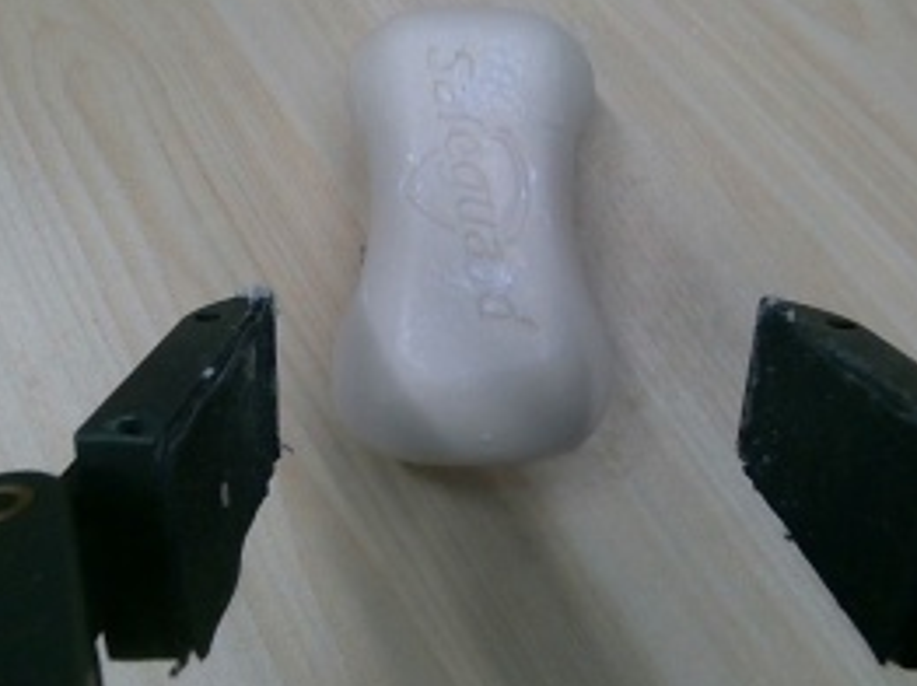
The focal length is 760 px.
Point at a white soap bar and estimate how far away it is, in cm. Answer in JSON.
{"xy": [477, 250], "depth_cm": 13.3}
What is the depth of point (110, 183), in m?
0.167
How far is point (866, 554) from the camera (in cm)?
7.6
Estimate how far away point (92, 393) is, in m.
0.154
